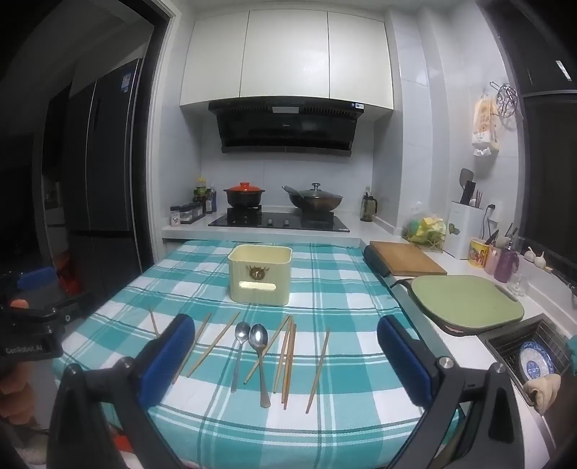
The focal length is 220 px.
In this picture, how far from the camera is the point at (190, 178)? The camera is separated from the point at (190, 178) by 134.2 centimetres.
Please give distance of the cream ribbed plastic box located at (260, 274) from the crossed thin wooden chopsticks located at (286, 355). The distance separating the cream ribbed plastic box located at (260, 274) and the crossed thin wooden chopsticks located at (286, 355) is roughly 21.4 centimetres.
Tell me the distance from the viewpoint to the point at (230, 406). The camera is separated from the point at (230, 406) by 27.9 centimetres.
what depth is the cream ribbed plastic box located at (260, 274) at Along the camera's viewing axis, the cream ribbed plastic box located at (260, 274) is 54.5 centimetres out.
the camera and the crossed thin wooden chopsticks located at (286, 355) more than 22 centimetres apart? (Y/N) Y
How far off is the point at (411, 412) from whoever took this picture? The depth of the point at (411, 412) is 24.9 centimetres.
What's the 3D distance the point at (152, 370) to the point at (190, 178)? Measured in 3D, the distance from the point at (152, 370) to the point at (190, 178) is 150.1 centimetres.
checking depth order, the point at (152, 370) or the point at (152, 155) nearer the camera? Between the point at (152, 370) and the point at (152, 155), the one that comes first in depth is the point at (152, 370).
